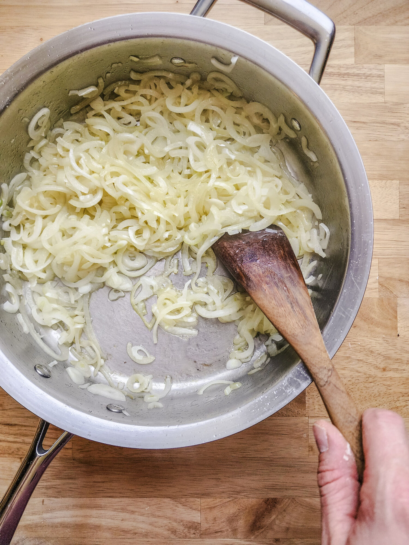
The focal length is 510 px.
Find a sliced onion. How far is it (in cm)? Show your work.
Pixel: (106, 391)
Edge pixels: (88, 386), (126, 397)
Size in the image = sqrt((126 - 88)**2 + (397 - 386)**2) = 40 px
True size ~ 3.1 cm
Depth = focal length * true size / size in the image = 510 * 3.1 / 40 = 39.5 cm
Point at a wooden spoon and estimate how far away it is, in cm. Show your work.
Pixel: (290, 317)
Edge pixels: (244, 234), (362, 472)
Size in the image = sqrt((362 - 244)**2 + (472 - 234)**2) = 266 px
True size ~ 18.7 cm
Depth = focal length * true size / size in the image = 510 * 18.7 / 266 = 35.9 cm
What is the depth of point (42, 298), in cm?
41.0
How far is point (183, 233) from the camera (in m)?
0.415
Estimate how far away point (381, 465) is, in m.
0.302
